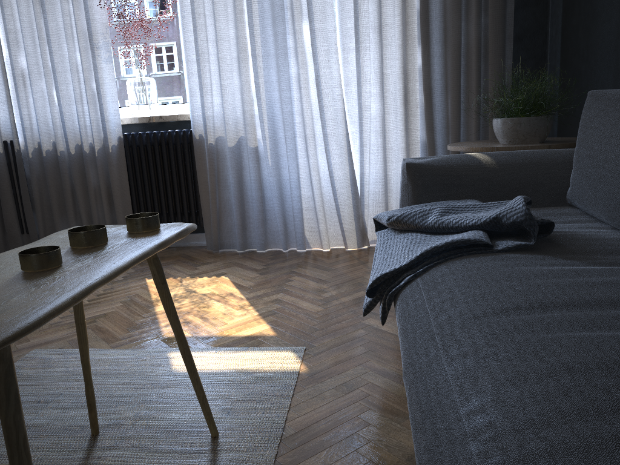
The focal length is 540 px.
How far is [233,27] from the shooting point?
302 cm

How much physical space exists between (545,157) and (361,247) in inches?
55.6

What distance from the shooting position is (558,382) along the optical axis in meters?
0.69

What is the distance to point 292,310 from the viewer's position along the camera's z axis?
220 centimetres

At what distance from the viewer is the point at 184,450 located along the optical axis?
4.23ft

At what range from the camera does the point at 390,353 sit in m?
1.75

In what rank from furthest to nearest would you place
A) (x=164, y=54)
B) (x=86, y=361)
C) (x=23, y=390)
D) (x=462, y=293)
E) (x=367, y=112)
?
(x=164, y=54) → (x=367, y=112) → (x=23, y=390) → (x=86, y=361) → (x=462, y=293)

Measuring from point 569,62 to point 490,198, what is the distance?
1.32 meters

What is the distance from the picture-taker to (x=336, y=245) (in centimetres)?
322

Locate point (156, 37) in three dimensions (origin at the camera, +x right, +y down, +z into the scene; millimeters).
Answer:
(-988, -1308, 3455)

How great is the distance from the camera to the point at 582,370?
0.71 m

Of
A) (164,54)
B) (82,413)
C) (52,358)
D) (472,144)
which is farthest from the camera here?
(164,54)

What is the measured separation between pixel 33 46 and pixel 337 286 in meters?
2.30

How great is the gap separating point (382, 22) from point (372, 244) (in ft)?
4.07

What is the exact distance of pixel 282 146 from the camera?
313 centimetres

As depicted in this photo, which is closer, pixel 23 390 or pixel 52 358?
pixel 23 390

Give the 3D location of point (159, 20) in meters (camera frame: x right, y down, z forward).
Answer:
(-0.91, -1.33, 3.24)

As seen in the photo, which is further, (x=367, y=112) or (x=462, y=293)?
(x=367, y=112)

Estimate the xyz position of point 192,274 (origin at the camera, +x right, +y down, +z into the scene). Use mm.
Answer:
(-617, 176, 2828)

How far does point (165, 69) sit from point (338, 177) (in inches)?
55.2

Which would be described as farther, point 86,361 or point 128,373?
point 128,373

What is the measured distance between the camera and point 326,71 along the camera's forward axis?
2.95 meters

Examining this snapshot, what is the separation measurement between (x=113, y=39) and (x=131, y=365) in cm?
252
